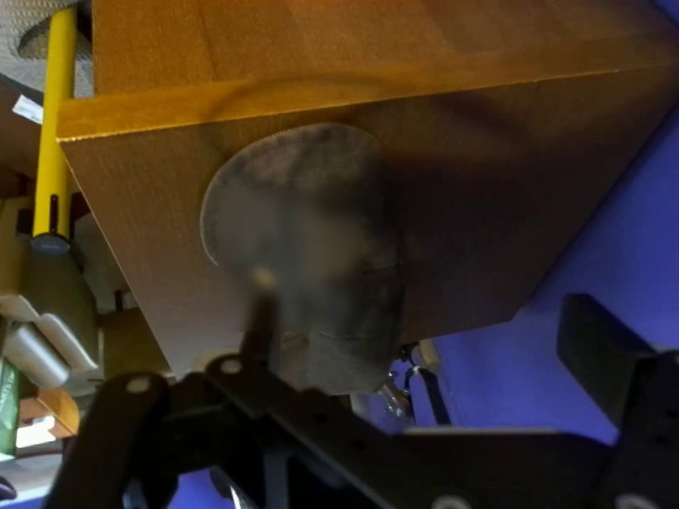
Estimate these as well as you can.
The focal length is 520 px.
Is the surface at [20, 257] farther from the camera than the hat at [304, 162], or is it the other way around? The surface at [20, 257].
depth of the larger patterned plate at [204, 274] Can't see any larger patterned plate.
